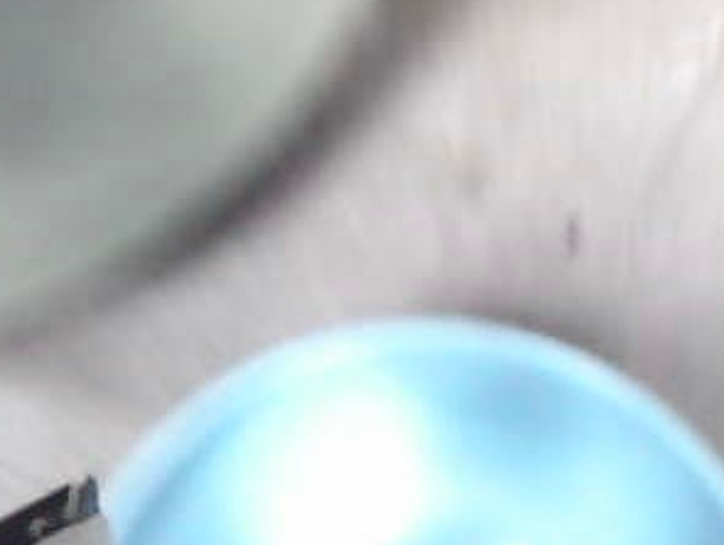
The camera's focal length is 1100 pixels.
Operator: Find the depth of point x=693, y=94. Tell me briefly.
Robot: Maybe 9.8 inches.
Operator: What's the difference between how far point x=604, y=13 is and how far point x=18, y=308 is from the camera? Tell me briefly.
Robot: Estimated 1.9 inches.
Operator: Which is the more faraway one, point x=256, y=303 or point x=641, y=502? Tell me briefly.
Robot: Point x=256, y=303 is further.
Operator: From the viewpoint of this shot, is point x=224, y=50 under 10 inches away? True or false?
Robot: True.
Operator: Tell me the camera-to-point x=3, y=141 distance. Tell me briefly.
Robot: Its depth is about 6.3 inches.
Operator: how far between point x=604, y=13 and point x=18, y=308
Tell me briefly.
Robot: Around 5.7 inches, point to point.
